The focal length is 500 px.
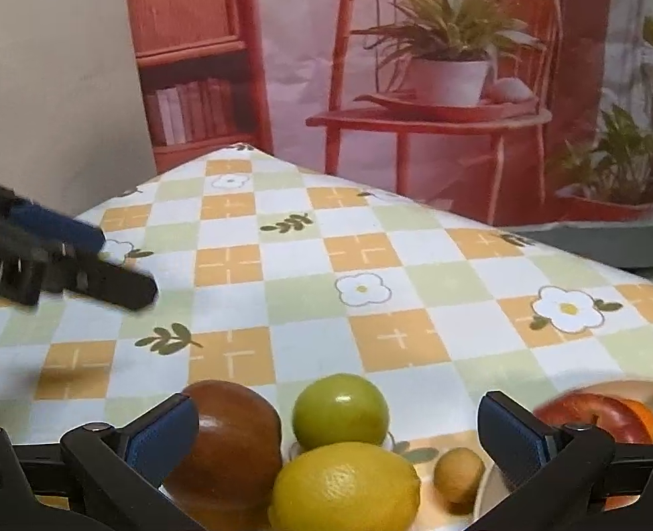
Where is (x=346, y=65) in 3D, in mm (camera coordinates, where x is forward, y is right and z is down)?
(780, 32, -330)

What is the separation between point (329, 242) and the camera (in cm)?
42.6

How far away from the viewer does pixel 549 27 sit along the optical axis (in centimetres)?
75.6

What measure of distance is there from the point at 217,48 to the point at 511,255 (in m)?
0.580

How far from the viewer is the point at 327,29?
0.743 metres

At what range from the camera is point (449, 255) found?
0.403 meters

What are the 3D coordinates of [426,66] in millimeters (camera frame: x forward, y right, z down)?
(788, 167, -337)

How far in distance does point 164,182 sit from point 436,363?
392 mm

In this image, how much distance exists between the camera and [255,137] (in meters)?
0.828

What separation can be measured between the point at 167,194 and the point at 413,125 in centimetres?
49.0

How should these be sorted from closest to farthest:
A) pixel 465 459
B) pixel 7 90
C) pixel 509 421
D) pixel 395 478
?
1. pixel 509 421
2. pixel 395 478
3. pixel 465 459
4. pixel 7 90

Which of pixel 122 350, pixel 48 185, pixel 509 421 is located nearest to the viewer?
pixel 509 421

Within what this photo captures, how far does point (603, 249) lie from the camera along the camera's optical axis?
1041mm

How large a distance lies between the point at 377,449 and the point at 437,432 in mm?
74

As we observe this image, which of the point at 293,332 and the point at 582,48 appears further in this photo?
the point at 582,48

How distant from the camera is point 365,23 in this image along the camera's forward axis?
2.434 ft

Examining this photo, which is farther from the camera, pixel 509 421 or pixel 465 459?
pixel 465 459

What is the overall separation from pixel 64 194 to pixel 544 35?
1158 millimetres

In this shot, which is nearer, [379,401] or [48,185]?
[379,401]

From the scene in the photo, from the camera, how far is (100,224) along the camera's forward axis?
18.76 inches

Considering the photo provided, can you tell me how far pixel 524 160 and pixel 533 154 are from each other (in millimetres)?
23

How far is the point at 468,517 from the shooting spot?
0.694 ft

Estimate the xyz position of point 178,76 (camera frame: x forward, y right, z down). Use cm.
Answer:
(75.3, -24.2, -30.9)
